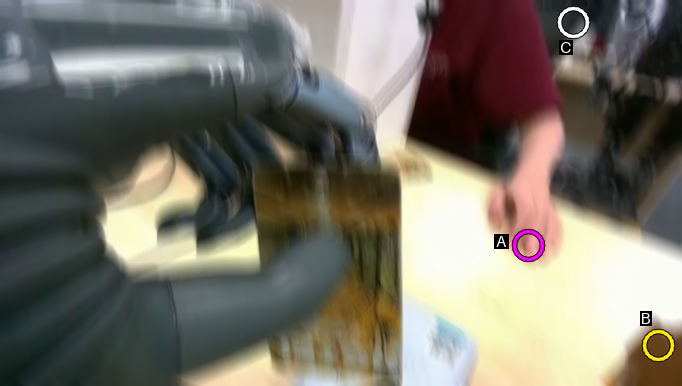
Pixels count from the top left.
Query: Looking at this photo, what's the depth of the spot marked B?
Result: 156mm.
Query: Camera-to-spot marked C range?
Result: 743mm.
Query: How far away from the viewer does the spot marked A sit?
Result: 381mm.
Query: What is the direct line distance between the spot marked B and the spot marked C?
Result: 817mm.
